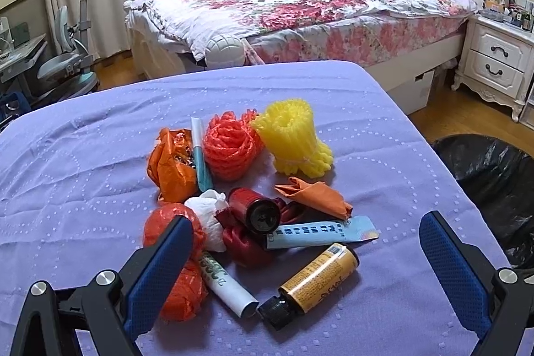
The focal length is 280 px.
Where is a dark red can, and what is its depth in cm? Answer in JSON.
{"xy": [257, 211], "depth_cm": 16.0}
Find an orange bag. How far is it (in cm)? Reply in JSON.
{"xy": [170, 172], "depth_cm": 20.6}
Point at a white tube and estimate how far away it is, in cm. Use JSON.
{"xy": [219, 281], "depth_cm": 15.5}
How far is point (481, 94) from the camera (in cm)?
158.1
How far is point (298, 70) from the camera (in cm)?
43.5
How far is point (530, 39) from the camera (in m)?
1.186
